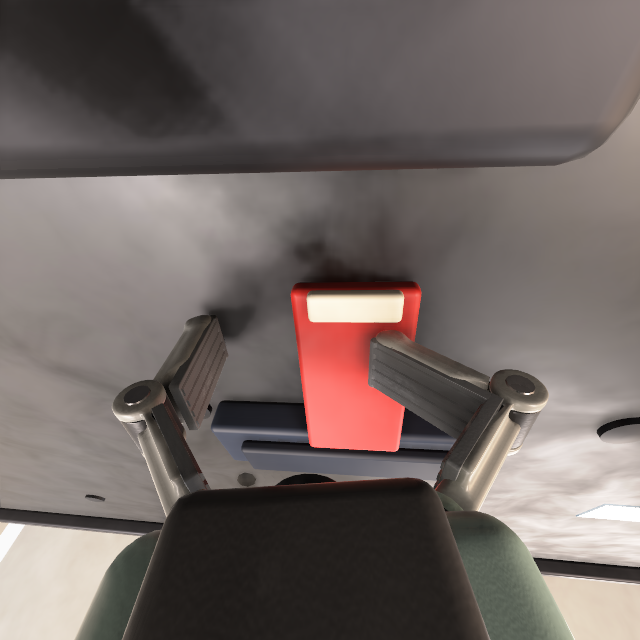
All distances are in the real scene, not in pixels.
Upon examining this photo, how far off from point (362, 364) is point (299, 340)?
2.9 cm

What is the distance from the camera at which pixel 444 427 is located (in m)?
0.102

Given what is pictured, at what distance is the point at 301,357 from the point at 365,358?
0.092 feet

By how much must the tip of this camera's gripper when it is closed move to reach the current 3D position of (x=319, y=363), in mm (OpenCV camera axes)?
(3, 13, -7)

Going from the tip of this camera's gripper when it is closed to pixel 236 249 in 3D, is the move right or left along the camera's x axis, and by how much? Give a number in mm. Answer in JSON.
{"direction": "left", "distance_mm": 29}

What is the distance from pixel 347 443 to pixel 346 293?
94 mm

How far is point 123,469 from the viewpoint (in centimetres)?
33.6

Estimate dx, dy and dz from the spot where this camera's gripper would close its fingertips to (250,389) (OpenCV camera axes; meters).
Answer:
(-0.041, 0.037, 0.048)

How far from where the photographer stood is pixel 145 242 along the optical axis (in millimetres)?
112

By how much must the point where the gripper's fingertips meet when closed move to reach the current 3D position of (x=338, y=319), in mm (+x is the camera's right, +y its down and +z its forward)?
(10, -7, -28)

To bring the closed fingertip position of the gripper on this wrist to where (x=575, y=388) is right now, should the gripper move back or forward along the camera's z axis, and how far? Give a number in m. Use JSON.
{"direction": "forward", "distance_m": 0.019}

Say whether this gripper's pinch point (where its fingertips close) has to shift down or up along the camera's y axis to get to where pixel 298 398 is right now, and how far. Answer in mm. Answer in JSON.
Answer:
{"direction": "down", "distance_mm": 44}

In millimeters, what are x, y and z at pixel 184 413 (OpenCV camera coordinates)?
(-48, 33, 104)

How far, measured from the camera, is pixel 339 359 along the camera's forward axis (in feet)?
0.416

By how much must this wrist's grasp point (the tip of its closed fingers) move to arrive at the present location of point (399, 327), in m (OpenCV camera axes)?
(0.034, -0.004, -0.021)

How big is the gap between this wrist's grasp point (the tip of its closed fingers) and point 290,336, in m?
0.015

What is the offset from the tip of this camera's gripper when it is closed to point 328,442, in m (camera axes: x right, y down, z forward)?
(0.007, 0.060, 0.024)

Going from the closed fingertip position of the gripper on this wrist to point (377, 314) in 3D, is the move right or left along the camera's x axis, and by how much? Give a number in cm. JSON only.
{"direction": "right", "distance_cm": 2.4}

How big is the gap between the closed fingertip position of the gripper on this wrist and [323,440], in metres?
0.064

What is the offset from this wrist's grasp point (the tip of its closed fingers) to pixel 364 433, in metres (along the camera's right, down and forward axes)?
(0.026, 0.053, 0.016)
